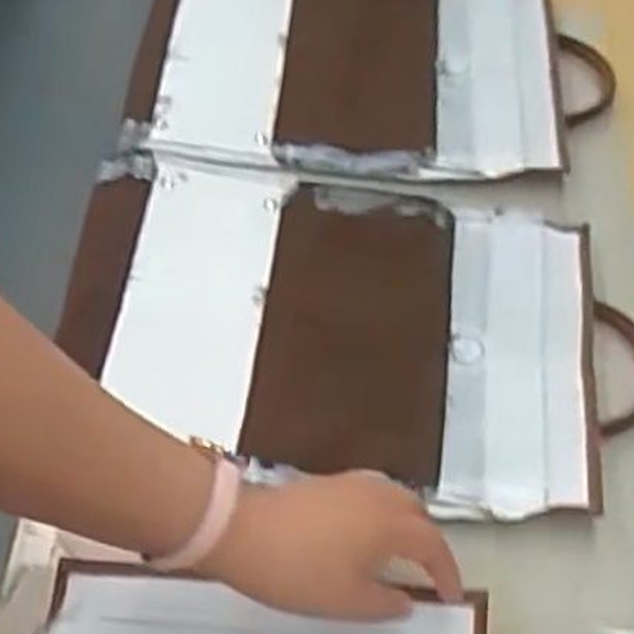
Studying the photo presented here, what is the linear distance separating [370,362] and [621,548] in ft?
0.62

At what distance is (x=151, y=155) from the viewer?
75.5cm

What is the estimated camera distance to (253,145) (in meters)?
0.77

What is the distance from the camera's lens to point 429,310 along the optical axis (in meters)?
0.70

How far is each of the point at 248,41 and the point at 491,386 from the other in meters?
0.36

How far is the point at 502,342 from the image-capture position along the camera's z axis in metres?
0.68

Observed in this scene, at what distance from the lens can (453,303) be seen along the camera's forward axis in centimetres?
69.6

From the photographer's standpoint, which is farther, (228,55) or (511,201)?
(228,55)

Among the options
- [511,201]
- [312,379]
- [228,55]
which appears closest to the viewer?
[312,379]

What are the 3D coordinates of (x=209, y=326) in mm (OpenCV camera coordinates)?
(-70, 6, 689)

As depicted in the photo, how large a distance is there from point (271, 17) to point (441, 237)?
27.0 cm

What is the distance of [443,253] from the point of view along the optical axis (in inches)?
28.57

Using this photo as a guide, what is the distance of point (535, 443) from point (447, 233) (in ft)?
0.57

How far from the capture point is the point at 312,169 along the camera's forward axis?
76.3 cm

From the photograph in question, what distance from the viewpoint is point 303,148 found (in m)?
0.77

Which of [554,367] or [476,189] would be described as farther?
[476,189]

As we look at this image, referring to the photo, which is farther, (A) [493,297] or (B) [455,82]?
(B) [455,82]

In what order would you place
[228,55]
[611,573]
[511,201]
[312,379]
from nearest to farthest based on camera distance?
[611,573], [312,379], [511,201], [228,55]

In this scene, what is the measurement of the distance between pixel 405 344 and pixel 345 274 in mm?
72

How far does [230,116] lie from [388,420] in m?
0.28

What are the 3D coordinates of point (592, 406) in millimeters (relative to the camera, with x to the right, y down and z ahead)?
(177, 58, 661)

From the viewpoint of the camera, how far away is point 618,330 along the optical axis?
688 mm

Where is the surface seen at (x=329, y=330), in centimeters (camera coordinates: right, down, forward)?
(0.8, 0.9, 68.6)
